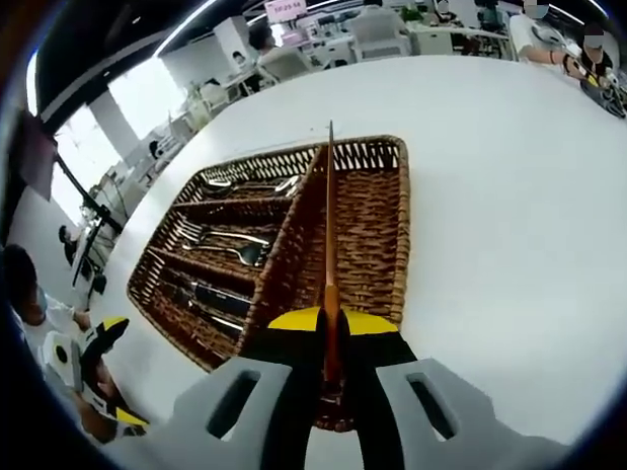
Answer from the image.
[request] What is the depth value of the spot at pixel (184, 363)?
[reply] It's roughly 19.5 cm from the lens.
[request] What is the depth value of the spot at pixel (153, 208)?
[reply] It's roughly 60.1 cm from the lens.
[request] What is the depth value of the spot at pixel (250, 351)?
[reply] It's roughly 7.0 cm from the lens.
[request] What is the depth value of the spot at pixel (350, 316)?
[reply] It's roughly 10.2 cm from the lens.
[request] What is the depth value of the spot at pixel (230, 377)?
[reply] It's roughly 5.3 cm from the lens.
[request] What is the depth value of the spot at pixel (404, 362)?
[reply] It's roughly 6.1 cm from the lens.
